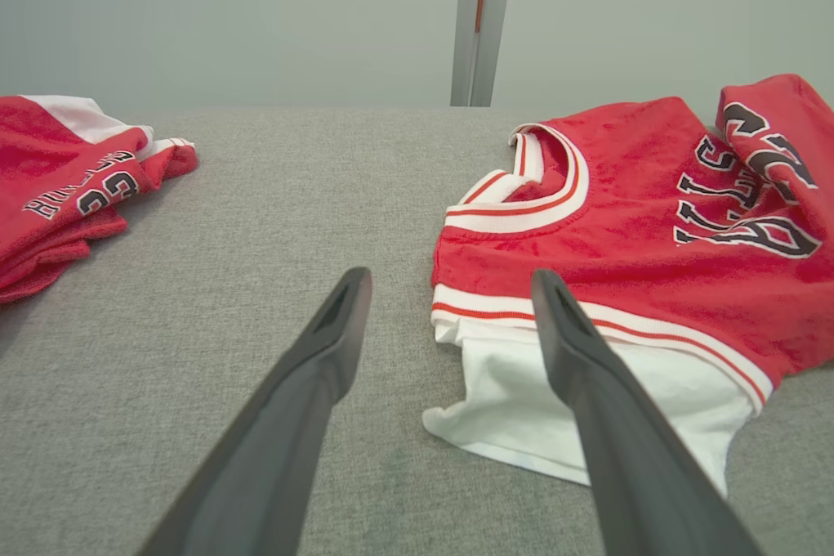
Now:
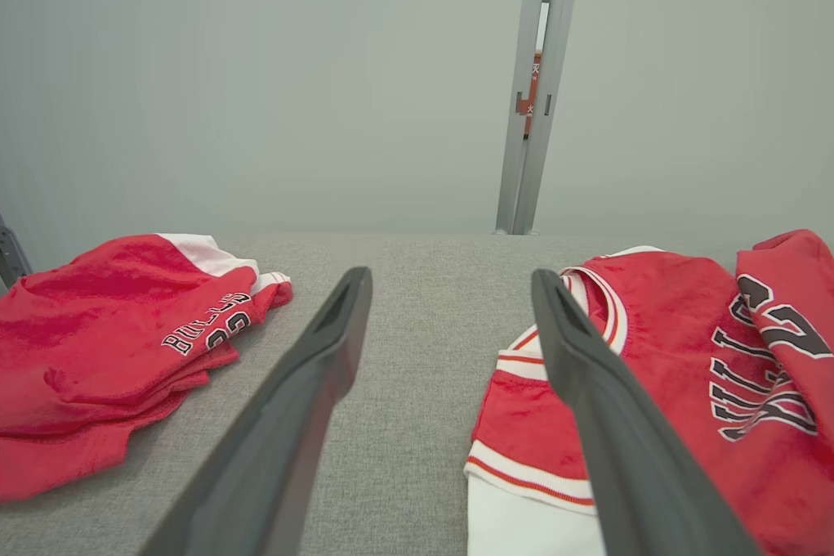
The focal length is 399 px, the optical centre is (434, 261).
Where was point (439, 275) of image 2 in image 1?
[377, 138]
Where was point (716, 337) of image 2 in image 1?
[682, 183]
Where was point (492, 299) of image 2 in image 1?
[437, 160]
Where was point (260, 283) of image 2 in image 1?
[155, 147]
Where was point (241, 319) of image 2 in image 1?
[123, 180]
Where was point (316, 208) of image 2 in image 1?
[245, 94]
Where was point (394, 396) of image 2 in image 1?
[319, 257]
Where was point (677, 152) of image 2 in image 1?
[645, 22]
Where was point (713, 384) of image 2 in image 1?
[678, 225]
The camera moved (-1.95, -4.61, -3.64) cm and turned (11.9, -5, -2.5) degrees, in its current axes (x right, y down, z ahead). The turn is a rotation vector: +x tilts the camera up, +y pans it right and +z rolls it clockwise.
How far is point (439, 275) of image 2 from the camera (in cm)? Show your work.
Same point in image 1: (377, 138)
Lens distortion: small
With the camera's turn undone = (377, 138) rotated by (-11.9, 5, 2.5) degrees = (417, 224)
Parallax in y = 224 - 275 = -51 px
Pixels from centre = 224 - 261 = -37 px
Depth = (focal length · move down - pixels from centre · move ahead) / parallax = (399 · (-4.61) - (-37) · (-3.64)) / (-51) = (-1839.39 - 134.68) / (-51) = -1974.07 / (-51) = 38.7 cm
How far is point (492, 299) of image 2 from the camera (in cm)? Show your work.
Same point in image 1: (437, 160)
Lens distortion: small
With the camera's turn undone = (437, 160) rotated by (-11.9, 5, 2.5) degrees = (474, 246)
Parallax in y = 246 - 299 = -53 px
Pixels from centre = 246 - 261 = -15 px
Depth = (focal length · move down - pixels from centre · move ahead) / parallax = (399 · (-4.61) - (-15) · (-3.64)) / (-53) = (-1839.39 - 54.6) / (-53) = -1893.99 / (-53) = 35.7 cm
